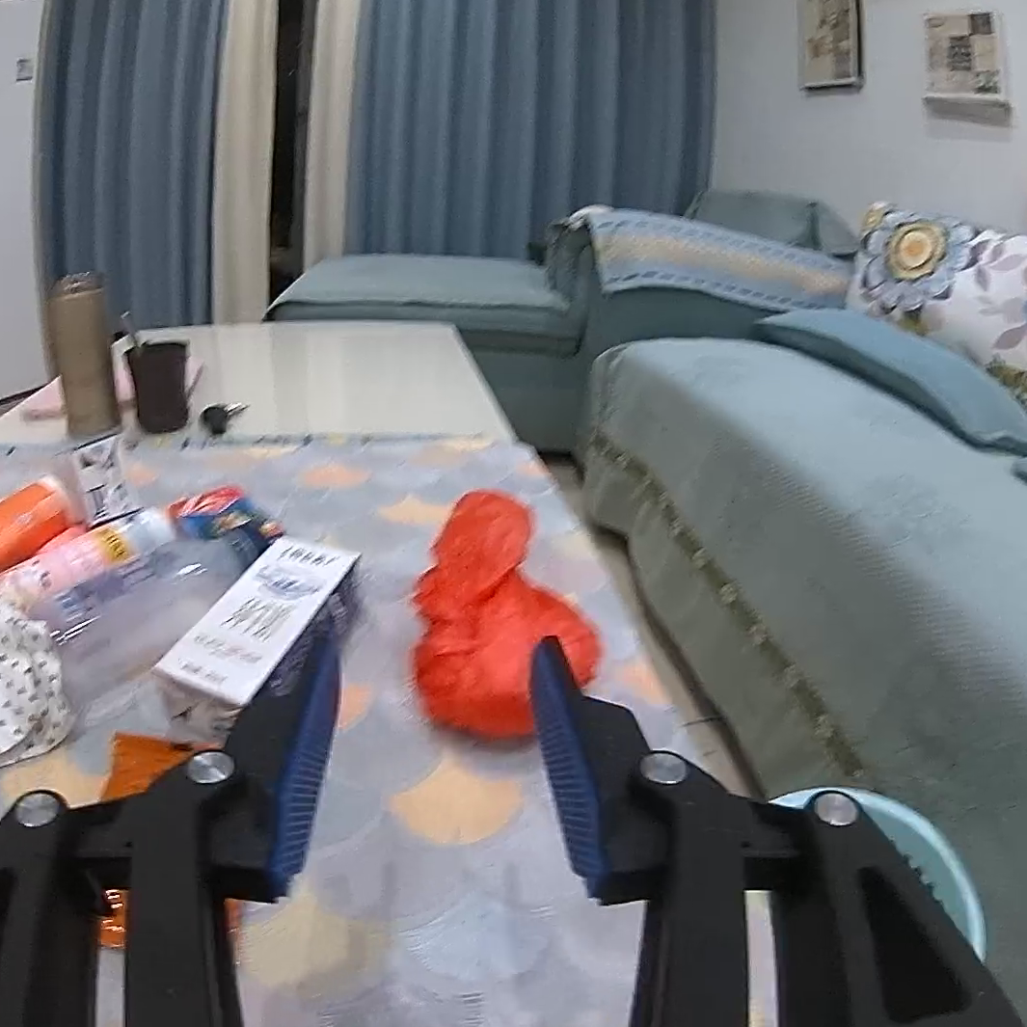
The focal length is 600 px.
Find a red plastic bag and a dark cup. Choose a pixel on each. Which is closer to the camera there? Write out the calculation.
Red plastic bag: at (486, 619), depth ≈ 27.6 cm
Dark cup: at (159, 366), depth ≈ 57.7 cm
Compare the depths: 27.6 < 57.7
Answer: red plastic bag
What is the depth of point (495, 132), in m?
1.972
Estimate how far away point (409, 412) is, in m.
0.680
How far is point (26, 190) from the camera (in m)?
1.542
